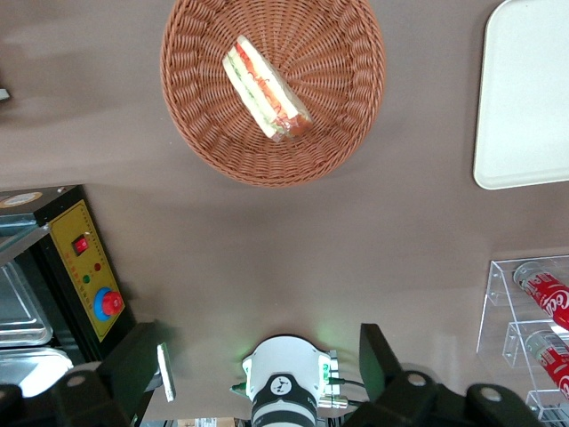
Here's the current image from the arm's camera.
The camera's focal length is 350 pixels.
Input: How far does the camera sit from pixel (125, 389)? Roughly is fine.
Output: About 0.12 metres
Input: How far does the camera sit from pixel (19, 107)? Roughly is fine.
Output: About 0.53 metres
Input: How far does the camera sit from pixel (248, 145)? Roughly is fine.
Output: About 0.53 metres
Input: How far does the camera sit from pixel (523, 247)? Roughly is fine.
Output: About 0.60 metres
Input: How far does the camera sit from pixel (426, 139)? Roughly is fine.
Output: About 0.53 metres
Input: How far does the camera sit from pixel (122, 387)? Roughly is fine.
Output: About 0.12 metres
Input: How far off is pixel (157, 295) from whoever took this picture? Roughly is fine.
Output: About 0.68 metres
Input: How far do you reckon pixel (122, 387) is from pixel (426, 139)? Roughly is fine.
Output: About 0.52 metres
